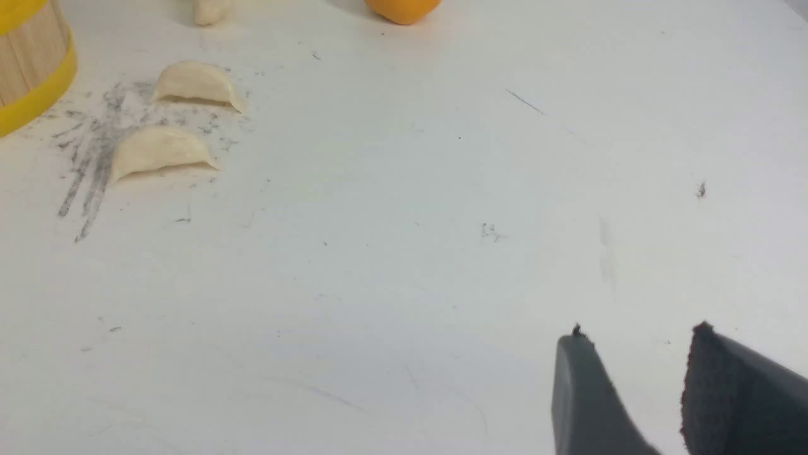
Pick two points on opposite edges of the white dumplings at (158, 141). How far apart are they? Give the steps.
Actual span ≈ 2.3 cm
Edges: (156, 126), (162, 168)
Apparent span = sqrt((162 - 156)^2 + (168 - 126)^2) = 42 px
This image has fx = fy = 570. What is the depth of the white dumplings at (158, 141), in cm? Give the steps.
Depth = focal length * actual span / apparent span = 570 * 2.3 / 42 = 31.2 cm
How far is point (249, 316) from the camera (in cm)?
24.1
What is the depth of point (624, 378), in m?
0.238
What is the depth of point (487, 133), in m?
0.361
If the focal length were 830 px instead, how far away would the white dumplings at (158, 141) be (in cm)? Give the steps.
Depth = focal length * actual span / apparent span = 830 * 2.3 / 42 = 45.5 cm
